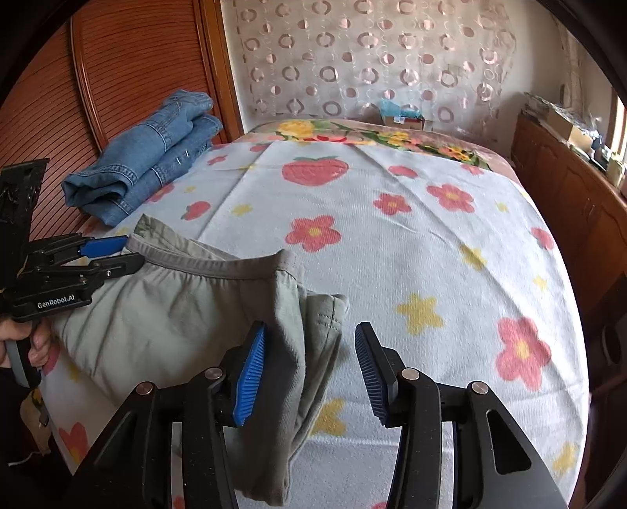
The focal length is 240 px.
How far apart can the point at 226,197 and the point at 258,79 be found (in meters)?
2.134

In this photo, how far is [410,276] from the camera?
0.153m

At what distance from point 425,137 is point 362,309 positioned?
130.9 centimetres

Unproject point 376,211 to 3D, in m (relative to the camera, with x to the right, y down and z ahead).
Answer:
(0.056, -0.051, 0.199)

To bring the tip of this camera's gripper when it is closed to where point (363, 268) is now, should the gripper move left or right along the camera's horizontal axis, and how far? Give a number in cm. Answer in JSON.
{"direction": "right", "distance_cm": 3.5}

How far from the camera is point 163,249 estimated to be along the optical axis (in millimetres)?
178

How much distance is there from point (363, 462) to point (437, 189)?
0.772 feet

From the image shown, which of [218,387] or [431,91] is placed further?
[431,91]

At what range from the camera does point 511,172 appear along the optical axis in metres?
0.838

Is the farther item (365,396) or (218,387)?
(365,396)

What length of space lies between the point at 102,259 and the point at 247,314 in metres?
0.125

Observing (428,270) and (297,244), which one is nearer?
(428,270)

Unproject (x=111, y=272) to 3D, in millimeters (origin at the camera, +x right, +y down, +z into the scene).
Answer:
(-151, 0, 146)

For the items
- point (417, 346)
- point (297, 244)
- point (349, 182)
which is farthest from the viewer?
point (349, 182)

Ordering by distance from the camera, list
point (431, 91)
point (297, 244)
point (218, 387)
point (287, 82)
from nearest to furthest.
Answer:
point (218, 387) < point (297, 244) < point (431, 91) < point (287, 82)

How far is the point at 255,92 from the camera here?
5.734ft

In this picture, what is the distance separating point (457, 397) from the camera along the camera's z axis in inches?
2.53

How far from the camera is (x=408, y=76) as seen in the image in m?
1.286

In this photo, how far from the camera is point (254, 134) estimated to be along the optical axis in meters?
1.112

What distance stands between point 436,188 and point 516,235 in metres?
0.094

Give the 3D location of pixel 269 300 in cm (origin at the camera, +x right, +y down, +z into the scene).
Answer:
(-2.2, 1.6, 13.6)

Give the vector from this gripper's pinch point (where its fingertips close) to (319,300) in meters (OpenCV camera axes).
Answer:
(0.005, -0.022, 0.003)

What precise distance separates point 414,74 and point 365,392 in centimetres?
203.2

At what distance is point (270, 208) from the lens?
22.1cm

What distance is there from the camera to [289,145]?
0.336 m

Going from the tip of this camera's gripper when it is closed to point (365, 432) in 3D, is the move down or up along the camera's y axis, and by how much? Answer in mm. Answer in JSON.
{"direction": "down", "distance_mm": 37}

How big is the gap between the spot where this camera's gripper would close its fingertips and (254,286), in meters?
0.049
